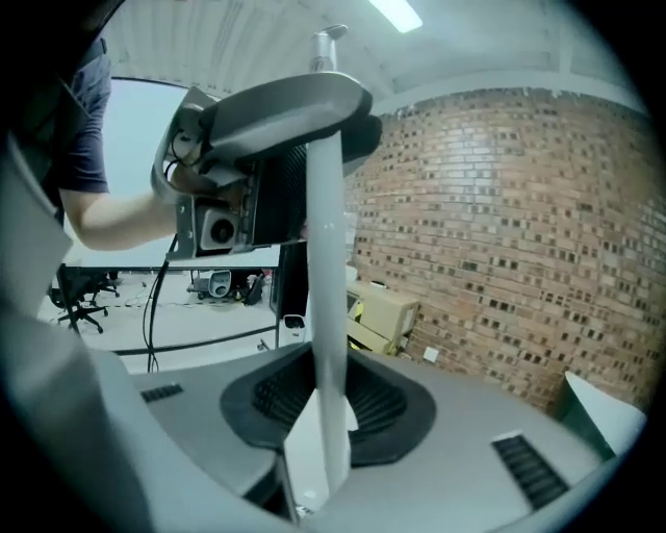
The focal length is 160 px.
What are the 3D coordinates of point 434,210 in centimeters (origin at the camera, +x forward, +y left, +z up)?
(94.9, -72.1, 37.7)

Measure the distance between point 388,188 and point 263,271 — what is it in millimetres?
1907

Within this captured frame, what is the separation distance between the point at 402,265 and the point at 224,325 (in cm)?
186.0

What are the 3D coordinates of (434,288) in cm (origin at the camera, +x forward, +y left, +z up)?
(95.5, -70.7, -16.7)

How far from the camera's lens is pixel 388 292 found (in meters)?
1.12

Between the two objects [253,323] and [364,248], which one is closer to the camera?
[364,248]

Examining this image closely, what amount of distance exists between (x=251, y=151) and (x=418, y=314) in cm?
125.3

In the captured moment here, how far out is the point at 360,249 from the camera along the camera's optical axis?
1447mm

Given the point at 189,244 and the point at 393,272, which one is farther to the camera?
the point at 393,272

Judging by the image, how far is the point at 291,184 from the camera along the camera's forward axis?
0.11m

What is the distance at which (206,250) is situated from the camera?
0.314 ft

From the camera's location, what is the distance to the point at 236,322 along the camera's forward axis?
157.3cm

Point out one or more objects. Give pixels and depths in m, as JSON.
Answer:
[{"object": "handle", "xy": [325, 292], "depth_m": 0.079}]

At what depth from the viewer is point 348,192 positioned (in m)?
1.56

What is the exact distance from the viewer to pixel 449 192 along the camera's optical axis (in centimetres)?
86.1

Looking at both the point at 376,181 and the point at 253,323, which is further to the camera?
the point at 253,323

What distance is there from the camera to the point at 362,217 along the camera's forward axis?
4.687 feet

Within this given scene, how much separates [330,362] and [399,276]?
119.7 cm
